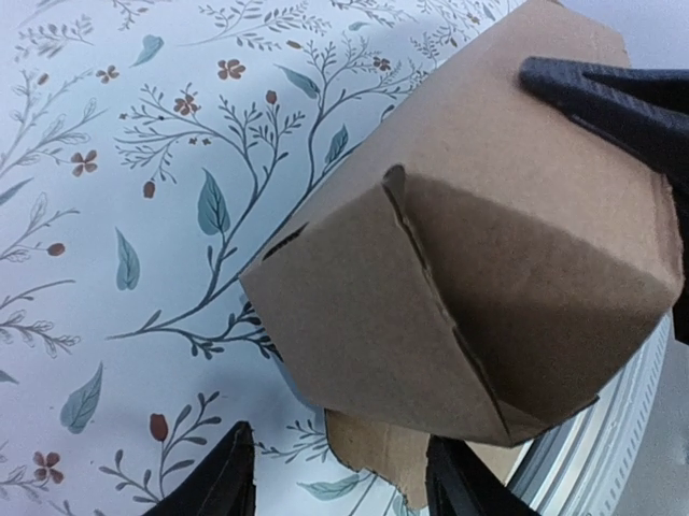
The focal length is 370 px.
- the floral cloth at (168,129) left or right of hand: Left
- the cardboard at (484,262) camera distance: 53 mm
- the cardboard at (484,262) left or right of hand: Right
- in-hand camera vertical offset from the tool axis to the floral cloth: Up 75 mm
